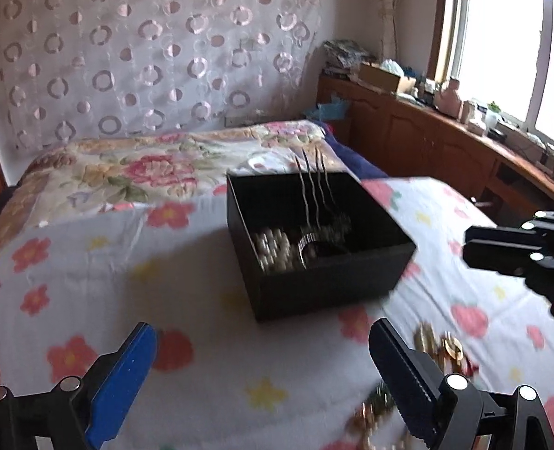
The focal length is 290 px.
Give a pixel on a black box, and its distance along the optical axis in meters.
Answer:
[325,273], 0.183 meters

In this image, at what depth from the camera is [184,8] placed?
1.376m

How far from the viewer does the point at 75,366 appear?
0.145 meters

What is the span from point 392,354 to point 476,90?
2095mm

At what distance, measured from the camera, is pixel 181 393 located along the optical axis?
0.149m

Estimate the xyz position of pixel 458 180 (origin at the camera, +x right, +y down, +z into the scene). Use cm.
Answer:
(91.0, -23.8, 122.1)

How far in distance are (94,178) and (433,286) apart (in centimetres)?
101.3

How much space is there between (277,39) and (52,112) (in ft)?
5.307

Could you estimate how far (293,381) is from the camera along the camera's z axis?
0.166m

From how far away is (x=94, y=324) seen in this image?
0.177 m

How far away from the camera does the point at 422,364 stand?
75 millimetres

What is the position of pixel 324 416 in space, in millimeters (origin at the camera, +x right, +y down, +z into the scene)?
(31, 117, 147)

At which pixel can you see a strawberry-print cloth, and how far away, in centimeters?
(218,376), 16.3 centimeters

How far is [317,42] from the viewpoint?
6.109 ft

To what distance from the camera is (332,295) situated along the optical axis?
20.4 cm

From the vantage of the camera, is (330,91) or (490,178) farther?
(330,91)

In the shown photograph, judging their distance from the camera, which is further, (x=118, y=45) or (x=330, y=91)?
(x=330, y=91)

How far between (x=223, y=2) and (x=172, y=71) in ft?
1.943

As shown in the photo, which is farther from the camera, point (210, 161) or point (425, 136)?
point (425, 136)

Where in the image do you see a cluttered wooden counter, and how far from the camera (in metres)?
[450, 124], 1.191 metres
